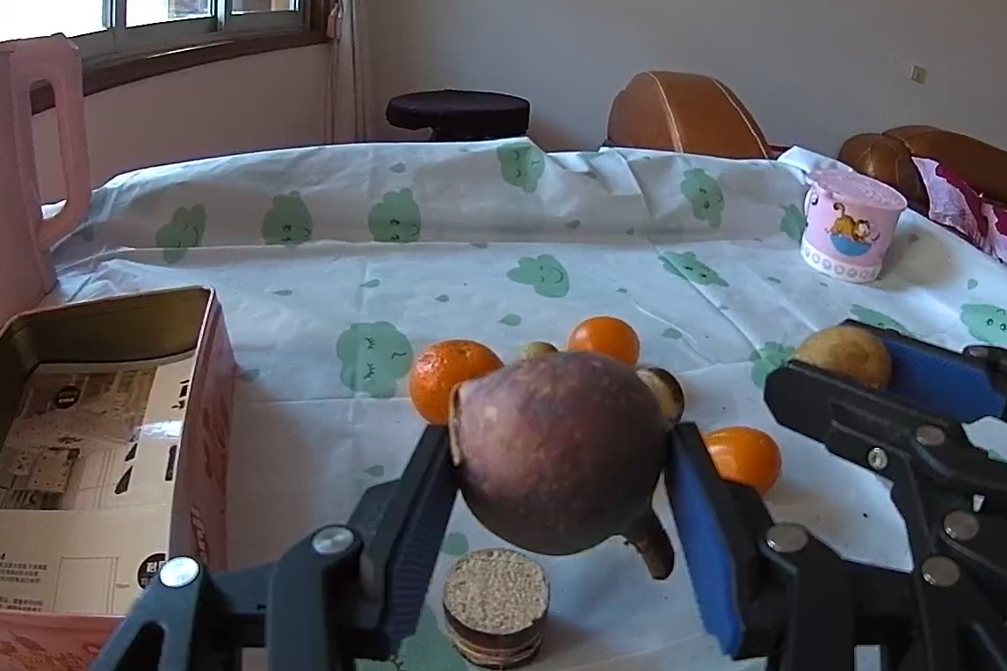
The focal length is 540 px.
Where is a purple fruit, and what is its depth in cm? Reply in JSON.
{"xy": [563, 456], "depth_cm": 9.9}
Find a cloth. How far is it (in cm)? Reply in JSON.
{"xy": [575, 243], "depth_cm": 45.7}
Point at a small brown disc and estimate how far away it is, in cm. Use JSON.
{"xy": [496, 605], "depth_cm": 14.2}
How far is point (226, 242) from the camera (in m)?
0.379
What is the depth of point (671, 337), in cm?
33.5
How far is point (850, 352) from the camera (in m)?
0.129
